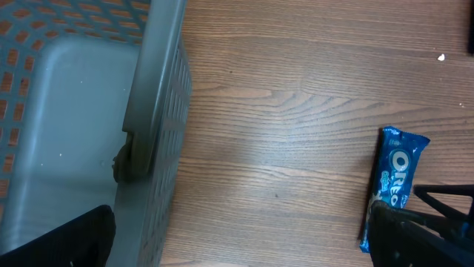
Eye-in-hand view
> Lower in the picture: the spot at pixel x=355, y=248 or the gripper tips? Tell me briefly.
In the picture, the spot at pixel x=355, y=248 appears lower than the gripper tips.
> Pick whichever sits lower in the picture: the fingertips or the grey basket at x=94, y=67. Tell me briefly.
The fingertips are lower in the picture.
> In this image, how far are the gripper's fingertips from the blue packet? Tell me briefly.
My estimate: 37.7 cm.
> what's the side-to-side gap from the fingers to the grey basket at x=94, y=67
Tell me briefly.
Roughly 23.5 cm left.
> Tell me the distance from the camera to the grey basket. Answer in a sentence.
It's about 38.8 cm away.
